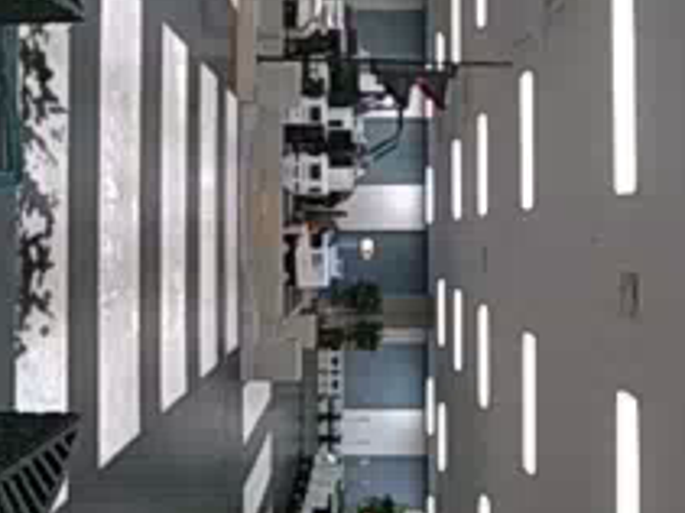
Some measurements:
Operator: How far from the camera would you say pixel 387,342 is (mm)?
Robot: approx. 14616 mm
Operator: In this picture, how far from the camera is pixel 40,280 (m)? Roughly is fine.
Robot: approx. 2.51 m
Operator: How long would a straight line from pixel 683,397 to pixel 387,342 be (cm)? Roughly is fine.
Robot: approx. 1128 cm
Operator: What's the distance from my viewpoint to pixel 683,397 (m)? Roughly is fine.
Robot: approx. 3.41 m
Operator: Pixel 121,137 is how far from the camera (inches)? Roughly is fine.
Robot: approx. 130 in
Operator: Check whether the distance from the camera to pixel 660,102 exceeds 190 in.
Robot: no
